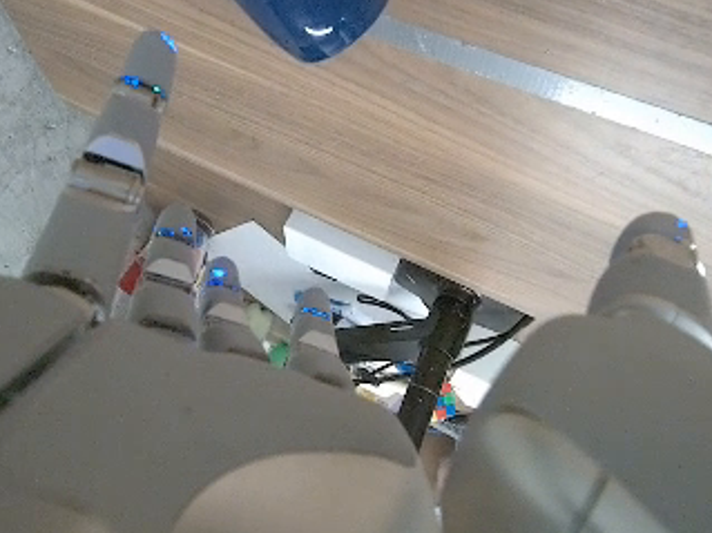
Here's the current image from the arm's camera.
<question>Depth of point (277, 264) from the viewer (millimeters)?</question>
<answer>Somewhere near 784 mm.</answer>
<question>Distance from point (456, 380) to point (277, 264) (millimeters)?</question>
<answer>315 mm or so.</answer>
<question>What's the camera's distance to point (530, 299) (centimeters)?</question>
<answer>About 48.9 cm.</answer>
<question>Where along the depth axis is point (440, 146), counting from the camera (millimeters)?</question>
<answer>Maybe 371 mm.</answer>
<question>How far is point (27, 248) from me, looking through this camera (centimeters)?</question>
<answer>It's 65.4 cm away.</answer>
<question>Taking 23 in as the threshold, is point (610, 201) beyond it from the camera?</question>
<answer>Nope.</answer>
